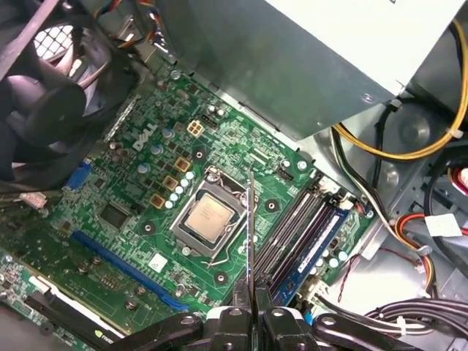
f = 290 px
Find the depth of the black fan.
[A] 6.5 cm [B] 14.0 cm
Answer: [B] 14.0 cm
Find the depth of the CPU socket.
[A] 34.4 cm [B] 24.1 cm
Answer: [B] 24.1 cm
Would a 10 cm slot accommodate the CPU socket widthwise?
[A] Yes [B] No
Answer: [A] Yes
